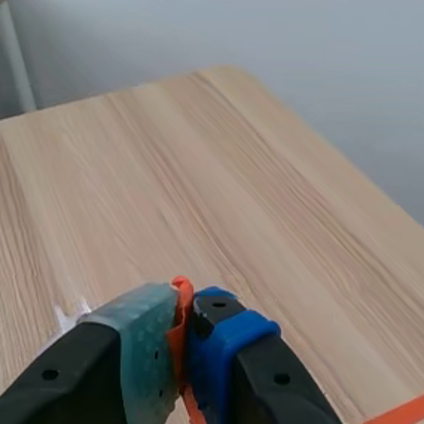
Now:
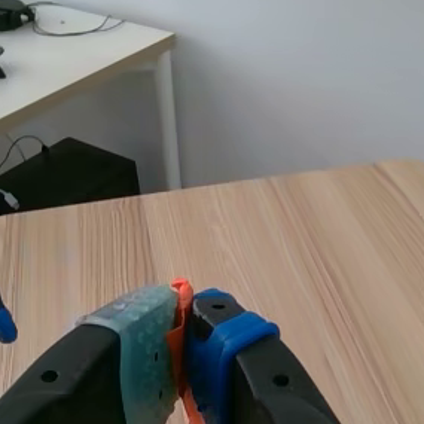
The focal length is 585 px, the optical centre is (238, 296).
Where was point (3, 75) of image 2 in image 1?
out of view
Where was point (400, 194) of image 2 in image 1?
[217, 92]
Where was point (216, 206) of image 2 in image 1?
[63, 121]
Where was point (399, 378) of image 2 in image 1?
[218, 219]
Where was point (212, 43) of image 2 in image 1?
out of view
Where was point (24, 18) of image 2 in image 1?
out of view
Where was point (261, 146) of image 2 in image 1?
[108, 82]
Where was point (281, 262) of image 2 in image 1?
[121, 155]
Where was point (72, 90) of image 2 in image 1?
out of view
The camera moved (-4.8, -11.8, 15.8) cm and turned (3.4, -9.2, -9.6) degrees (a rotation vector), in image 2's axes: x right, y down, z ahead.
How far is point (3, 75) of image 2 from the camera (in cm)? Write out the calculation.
In image 1: out of view, so can't triangulate
Depth: about 100.4 cm
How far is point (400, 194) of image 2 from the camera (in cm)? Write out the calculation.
In image 1: (217, 92)
Lens distortion: small
Corrected for the turn = (217, 92) rotated by (-3.4, 9.2, 9.6) degrees = (342, 135)
Disparity in y = 135 - 194 = -59 px
Pixels from centre = 135 - 296 = -161 px
Depth = (focal length * move down - pixels from centre * move ahead) / disparity = (585 * (-11.8) - (-161) * 15.8) / (-59) = (-6903 - (-2543.8)) / (-59) = -4359.2 / (-59) = 73.9 cm
